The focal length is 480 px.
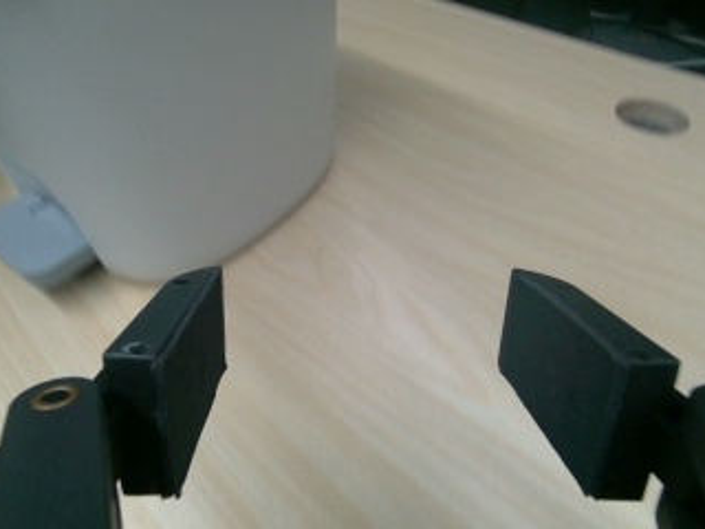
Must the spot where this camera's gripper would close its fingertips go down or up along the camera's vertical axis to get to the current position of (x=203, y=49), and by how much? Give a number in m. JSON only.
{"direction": "up", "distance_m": 0.090}

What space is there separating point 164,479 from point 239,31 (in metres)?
0.175

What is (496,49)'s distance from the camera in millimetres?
437

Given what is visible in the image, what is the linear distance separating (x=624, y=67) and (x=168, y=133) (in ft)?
1.292

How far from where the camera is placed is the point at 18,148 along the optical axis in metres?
0.187

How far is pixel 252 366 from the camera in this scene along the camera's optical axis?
223mm

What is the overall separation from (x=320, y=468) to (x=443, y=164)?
213 millimetres

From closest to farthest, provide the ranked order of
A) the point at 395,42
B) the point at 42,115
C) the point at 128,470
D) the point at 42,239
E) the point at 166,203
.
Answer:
the point at 128,470
the point at 42,115
the point at 166,203
the point at 42,239
the point at 395,42

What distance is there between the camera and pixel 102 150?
0.601ft

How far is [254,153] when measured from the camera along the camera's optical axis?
0.233 meters

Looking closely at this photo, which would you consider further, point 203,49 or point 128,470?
point 203,49

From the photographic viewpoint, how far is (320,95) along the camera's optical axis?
0.263 meters

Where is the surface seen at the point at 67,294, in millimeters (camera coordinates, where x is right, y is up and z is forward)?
(-155, -16, 248)

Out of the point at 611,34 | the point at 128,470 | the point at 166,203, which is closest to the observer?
the point at 128,470

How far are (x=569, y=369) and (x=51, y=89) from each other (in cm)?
18.1

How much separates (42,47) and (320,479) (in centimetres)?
18.6

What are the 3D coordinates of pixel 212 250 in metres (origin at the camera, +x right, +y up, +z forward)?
(-0.074, 0.008, 0.249)

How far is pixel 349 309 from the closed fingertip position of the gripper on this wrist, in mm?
135

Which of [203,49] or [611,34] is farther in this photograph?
[611,34]

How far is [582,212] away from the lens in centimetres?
29.7

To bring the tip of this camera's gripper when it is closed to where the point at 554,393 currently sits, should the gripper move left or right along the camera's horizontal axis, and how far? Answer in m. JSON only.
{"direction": "right", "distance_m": 0.035}

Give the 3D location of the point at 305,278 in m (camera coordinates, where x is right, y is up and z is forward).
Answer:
(-0.026, -0.008, 0.259)

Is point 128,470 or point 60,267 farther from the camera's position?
point 60,267

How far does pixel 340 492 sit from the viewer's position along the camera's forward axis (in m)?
0.189

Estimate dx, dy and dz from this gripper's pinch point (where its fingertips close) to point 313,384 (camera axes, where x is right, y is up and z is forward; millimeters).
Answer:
(-18, -49, 106)

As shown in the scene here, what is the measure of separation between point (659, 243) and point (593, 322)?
244 millimetres

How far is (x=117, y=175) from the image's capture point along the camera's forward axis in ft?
0.633
